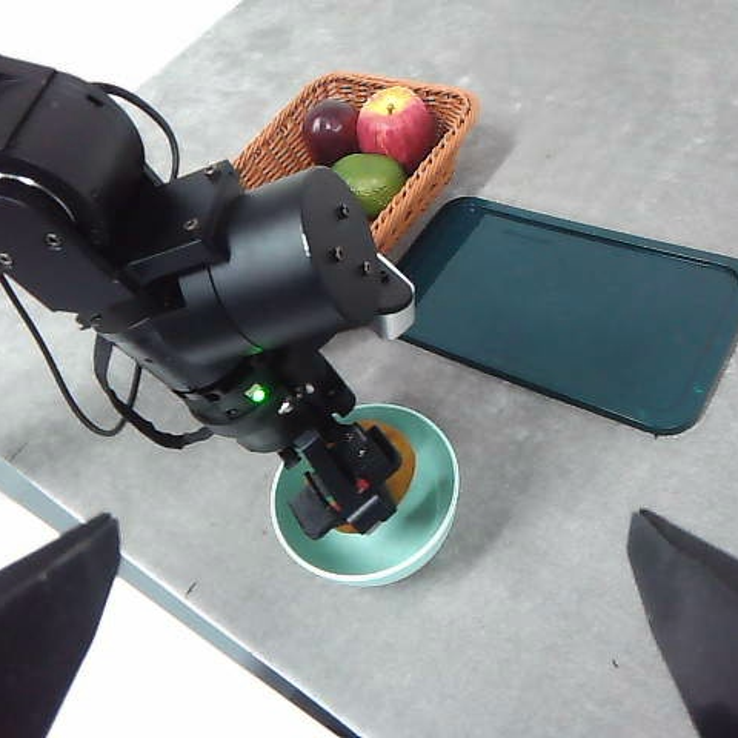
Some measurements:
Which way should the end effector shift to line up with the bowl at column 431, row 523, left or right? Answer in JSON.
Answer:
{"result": "right"}
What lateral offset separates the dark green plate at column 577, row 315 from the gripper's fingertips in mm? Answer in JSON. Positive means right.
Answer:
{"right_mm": 155}
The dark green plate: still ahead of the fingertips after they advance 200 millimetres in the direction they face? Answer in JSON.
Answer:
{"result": true}
